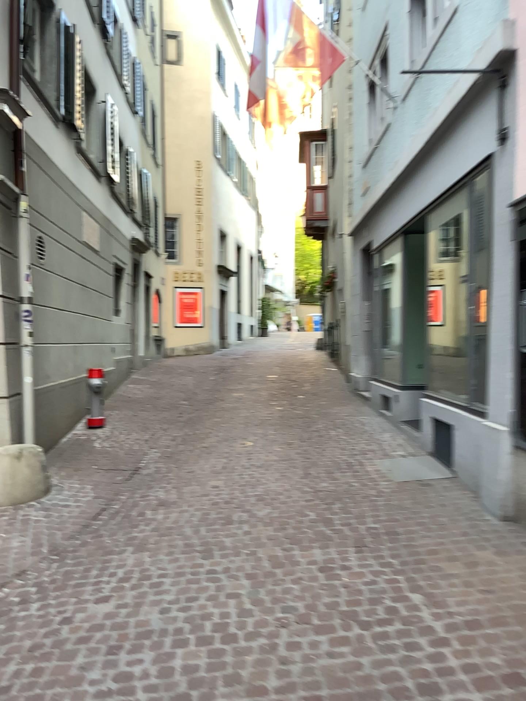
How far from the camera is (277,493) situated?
4.70 metres

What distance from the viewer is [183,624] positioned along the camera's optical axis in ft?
9.35

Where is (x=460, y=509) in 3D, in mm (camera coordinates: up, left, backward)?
(-1139, -1356, -4023)

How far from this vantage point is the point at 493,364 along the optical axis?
4027 millimetres

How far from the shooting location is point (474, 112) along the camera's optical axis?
4.53 m

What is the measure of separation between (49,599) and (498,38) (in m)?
4.52

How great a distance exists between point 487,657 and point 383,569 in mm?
874

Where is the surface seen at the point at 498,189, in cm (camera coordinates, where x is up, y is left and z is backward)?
(105, -162, -403)

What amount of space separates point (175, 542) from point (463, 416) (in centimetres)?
233

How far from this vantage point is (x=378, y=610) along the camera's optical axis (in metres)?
2.79

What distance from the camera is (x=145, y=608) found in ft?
10.0

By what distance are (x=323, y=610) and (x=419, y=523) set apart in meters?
1.25

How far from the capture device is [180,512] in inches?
176

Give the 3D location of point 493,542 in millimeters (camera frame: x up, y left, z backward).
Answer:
(-1183, -1372, -3492)

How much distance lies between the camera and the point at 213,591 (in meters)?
3.16

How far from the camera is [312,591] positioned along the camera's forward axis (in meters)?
3.04

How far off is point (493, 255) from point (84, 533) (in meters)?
3.46
